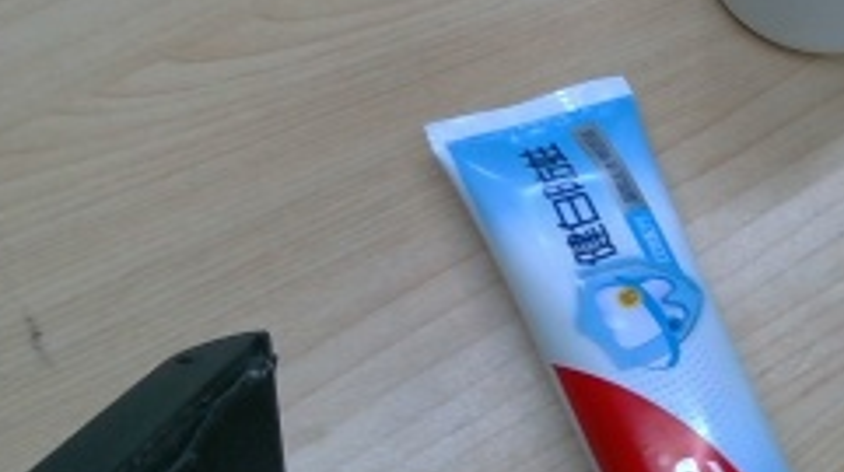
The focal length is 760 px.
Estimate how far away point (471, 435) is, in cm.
18.9
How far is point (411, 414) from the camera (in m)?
0.191
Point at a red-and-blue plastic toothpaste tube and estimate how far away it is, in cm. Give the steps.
Position in the image: (656, 410)
Edges: (595, 464), (753, 396)
Size in pixels = sqrt((753 - 595)**2 + (464 - 396)**2) = 172 px
True size ~ 3.8 cm
Depth = focal length * true size / size in pixels = 760 * 3.8 / 172 = 16.8 cm
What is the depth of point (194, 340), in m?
0.199
